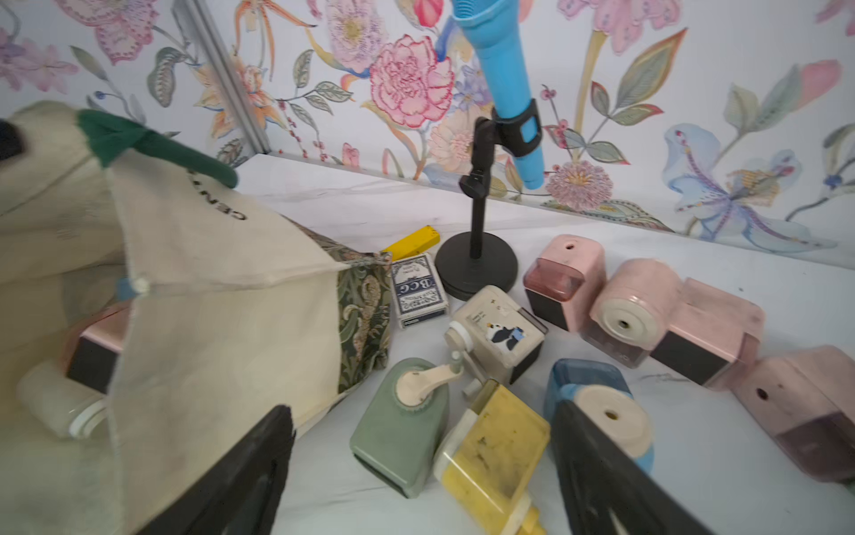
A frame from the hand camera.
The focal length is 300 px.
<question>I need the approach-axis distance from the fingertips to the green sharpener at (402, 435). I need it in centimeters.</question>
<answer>8.1</answer>
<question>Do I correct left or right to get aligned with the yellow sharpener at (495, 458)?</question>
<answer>right</answer>
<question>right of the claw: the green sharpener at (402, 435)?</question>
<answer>Nope.</answer>
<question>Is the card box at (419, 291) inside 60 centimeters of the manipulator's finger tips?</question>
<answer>Yep.</answer>
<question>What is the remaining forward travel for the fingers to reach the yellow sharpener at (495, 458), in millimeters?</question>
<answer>72</answer>
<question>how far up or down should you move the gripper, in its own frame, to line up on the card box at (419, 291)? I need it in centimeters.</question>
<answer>11.4 down</answer>
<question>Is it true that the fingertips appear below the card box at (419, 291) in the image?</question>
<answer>Yep.</answer>
